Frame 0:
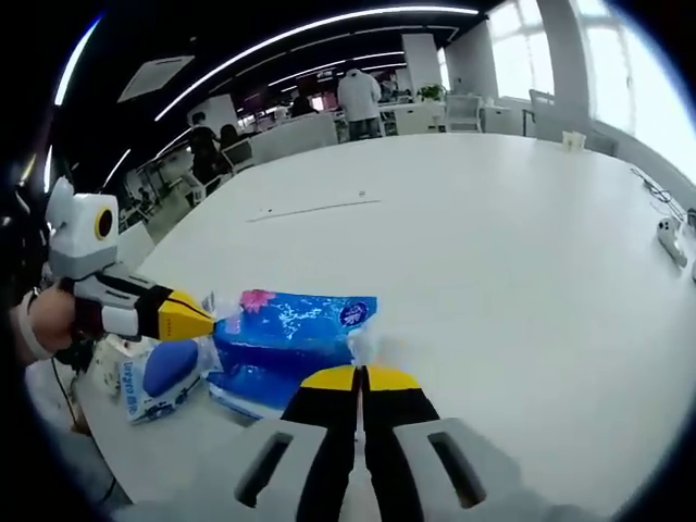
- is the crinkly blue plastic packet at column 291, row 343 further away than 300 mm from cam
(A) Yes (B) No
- (B) No
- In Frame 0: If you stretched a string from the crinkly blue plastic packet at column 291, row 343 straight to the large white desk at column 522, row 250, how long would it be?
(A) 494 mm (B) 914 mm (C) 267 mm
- (C) 267 mm
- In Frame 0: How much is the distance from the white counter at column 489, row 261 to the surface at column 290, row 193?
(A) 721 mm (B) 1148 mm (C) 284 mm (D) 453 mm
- (D) 453 mm
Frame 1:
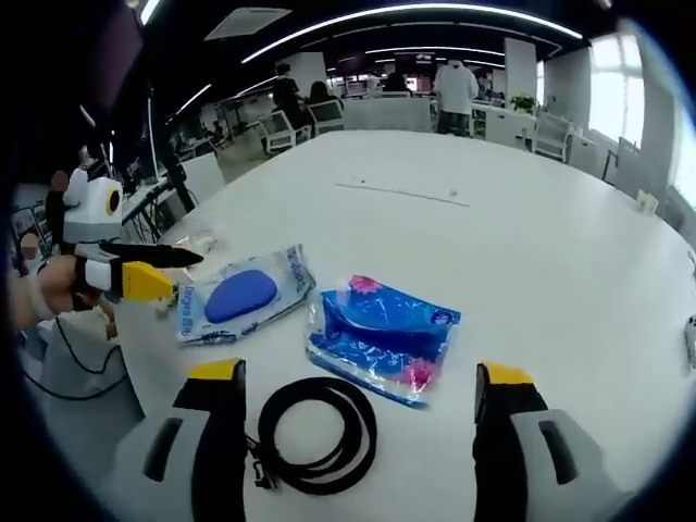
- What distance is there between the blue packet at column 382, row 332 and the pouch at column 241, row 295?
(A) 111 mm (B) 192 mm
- (B) 192 mm
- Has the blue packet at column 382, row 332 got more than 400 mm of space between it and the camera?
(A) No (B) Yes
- (A) No
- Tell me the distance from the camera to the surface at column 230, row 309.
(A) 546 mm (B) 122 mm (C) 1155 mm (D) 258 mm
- (D) 258 mm
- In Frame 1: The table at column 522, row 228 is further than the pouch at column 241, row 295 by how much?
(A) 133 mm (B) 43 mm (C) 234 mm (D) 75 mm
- (B) 43 mm
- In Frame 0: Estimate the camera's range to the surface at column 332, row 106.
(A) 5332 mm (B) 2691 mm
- (B) 2691 mm
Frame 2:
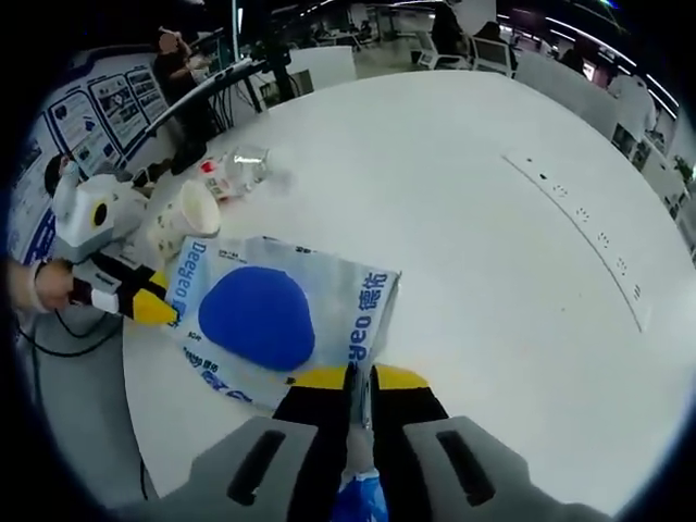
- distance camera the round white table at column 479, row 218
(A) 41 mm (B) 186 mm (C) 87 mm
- (B) 186 mm
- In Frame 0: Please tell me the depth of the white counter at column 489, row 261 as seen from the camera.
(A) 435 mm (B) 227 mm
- (B) 227 mm
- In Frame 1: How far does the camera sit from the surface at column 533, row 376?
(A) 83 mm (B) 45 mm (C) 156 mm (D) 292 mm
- (C) 156 mm
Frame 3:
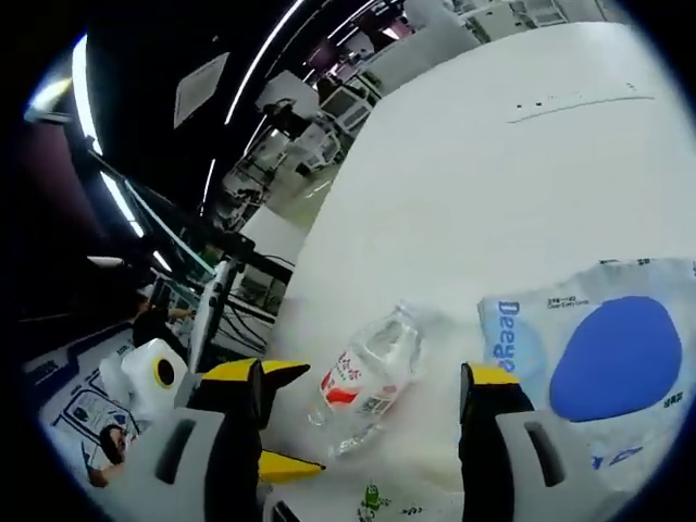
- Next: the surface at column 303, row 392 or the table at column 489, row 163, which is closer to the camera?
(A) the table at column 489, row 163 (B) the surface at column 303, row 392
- (A) the table at column 489, row 163
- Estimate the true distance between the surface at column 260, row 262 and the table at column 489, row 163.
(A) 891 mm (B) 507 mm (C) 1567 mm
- (B) 507 mm
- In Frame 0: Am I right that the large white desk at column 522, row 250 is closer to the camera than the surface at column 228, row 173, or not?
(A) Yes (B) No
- (A) Yes
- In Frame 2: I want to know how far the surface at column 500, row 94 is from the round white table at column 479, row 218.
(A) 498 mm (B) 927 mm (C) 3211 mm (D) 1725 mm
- (A) 498 mm
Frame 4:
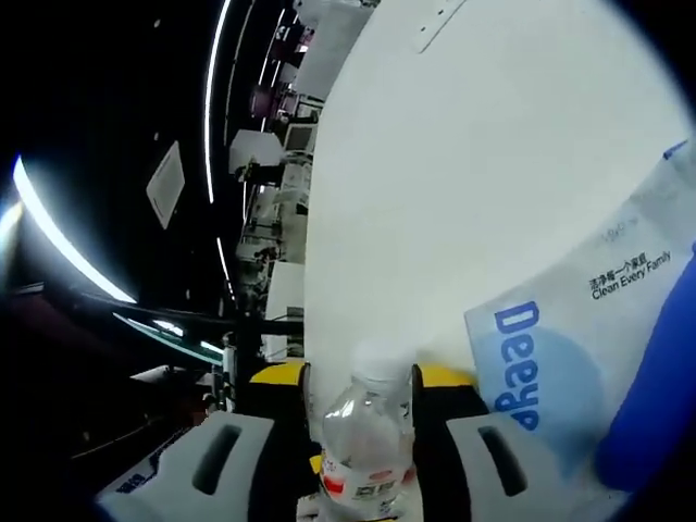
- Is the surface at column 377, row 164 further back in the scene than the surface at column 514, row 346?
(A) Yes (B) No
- (A) Yes
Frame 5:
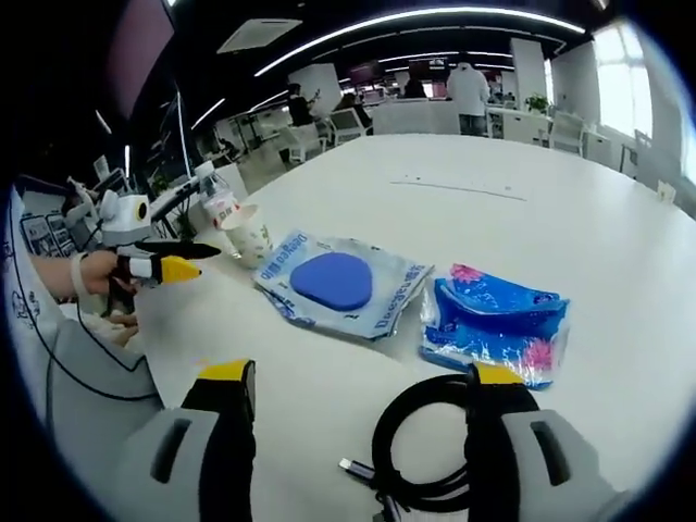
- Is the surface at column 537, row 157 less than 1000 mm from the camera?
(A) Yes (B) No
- (A) Yes
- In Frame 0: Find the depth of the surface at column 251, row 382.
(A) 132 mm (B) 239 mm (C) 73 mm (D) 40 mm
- (A) 132 mm
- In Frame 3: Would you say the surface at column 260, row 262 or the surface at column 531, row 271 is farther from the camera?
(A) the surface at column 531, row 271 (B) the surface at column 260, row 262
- (B) the surface at column 260, row 262
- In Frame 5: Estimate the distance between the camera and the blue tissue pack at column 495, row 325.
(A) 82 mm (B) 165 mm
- (B) 165 mm
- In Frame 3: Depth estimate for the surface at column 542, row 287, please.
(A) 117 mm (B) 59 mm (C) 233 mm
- (A) 117 mm
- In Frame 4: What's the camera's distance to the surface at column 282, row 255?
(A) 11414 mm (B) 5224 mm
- (B) 5224 mm
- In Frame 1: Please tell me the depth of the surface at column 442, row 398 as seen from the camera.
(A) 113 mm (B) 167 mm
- (B) 167 mm
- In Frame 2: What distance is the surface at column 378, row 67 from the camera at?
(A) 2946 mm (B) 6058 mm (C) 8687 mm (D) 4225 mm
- (A) 2946 mm
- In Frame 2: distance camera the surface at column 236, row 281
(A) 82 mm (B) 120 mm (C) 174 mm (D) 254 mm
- (C) 174 mm
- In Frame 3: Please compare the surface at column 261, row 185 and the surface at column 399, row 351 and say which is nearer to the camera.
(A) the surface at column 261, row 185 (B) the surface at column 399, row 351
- (B) the surface at column 399, row 351
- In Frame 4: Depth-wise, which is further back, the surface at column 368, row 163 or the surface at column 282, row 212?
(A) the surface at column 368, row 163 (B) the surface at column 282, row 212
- (B) the surface at column 282, row 212
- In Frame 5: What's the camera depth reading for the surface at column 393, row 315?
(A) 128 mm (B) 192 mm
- (B) 192 mm
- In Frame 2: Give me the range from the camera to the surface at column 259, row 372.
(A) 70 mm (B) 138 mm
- (B) 138 mm
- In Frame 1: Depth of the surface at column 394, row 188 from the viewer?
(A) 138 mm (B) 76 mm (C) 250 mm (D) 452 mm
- (D) 452 mm
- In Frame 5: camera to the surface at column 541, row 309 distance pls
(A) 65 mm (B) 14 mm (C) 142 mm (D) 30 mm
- (C) 142 mm
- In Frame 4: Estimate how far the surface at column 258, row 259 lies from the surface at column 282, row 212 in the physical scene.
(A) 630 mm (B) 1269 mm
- (B) 1269 mm
